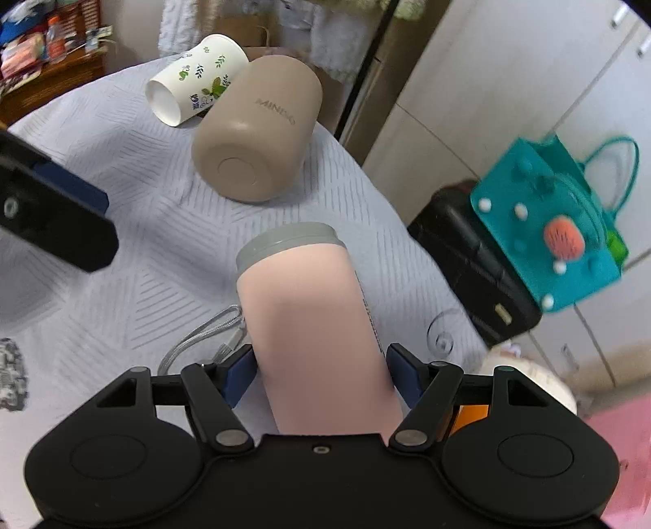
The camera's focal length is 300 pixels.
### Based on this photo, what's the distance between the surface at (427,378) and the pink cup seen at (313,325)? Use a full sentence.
The pink cup seen at (313,325) lies at a distance from the surface at (427,378) of about 0.047 m.

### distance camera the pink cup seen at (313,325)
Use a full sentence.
The pink cup seen at (313,325) sits 0.115 m from the camera.

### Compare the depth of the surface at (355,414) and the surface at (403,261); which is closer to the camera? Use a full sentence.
Of the surface at (355,414) and the surface at (403,261), the one in front from the camera's view is the surface at (355,414).

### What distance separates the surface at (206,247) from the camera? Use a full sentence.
The distance from the camera to the surface at (206,247) is 0.193 m.

